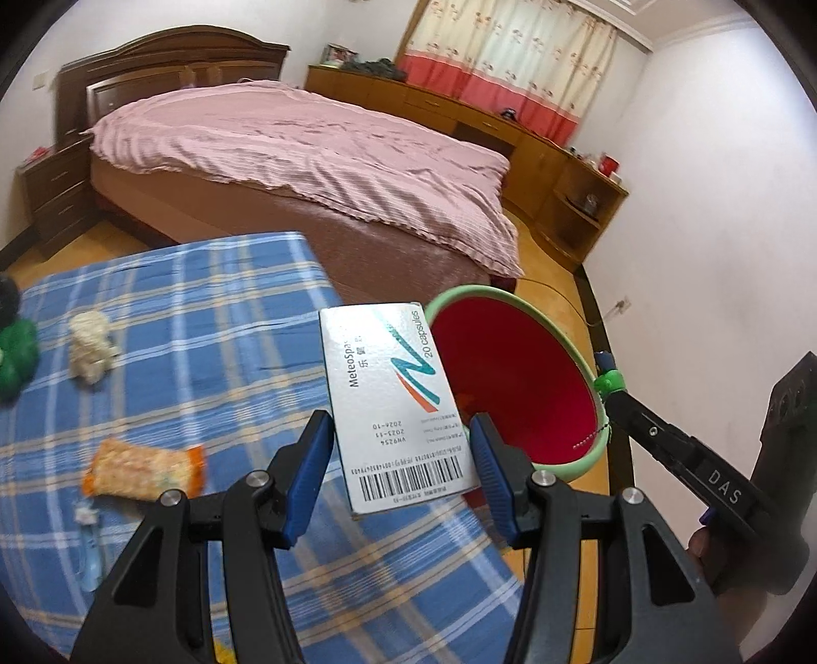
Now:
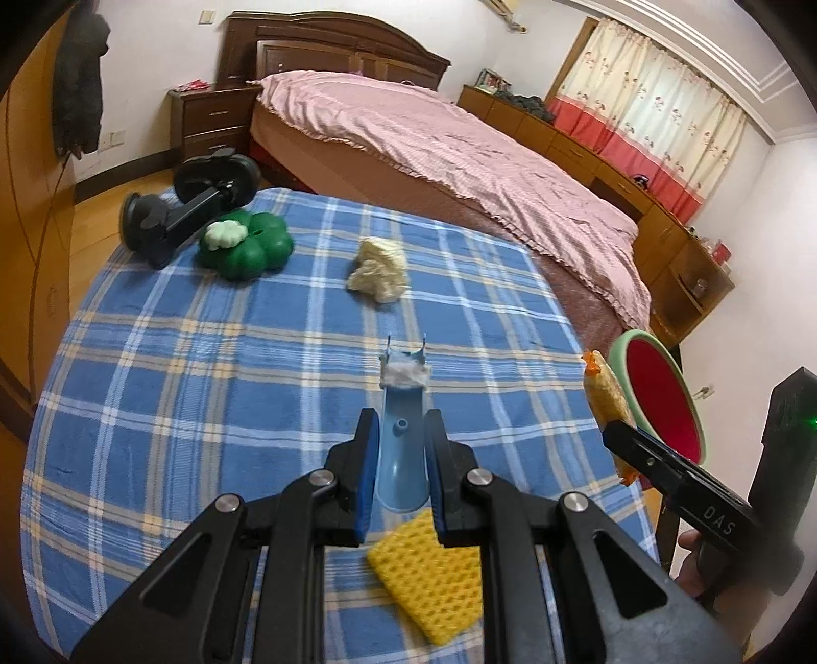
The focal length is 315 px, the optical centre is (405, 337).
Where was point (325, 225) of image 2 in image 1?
[70, 305]
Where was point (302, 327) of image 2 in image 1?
[43, 433]
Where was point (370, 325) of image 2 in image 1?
[85, 413]
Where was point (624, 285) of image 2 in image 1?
[476, 225]
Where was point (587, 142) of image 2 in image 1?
[443, 90]
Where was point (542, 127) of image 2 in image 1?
[393, 87]
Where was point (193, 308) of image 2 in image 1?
out of view
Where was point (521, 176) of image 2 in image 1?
[354, 142]
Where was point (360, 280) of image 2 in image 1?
[73, 367]
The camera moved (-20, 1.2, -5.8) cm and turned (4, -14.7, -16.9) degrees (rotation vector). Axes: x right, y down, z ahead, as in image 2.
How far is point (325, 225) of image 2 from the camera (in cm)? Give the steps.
Match in image 1: (70, 305)
Lens distortion: too large to triangulate
Estimated depth ≈ 34.5 cm
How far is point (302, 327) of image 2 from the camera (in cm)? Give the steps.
Match in image 1: (43, 433)
Lens distortion: too large to triangulate
Estimated depth ≈ 24.4 cm
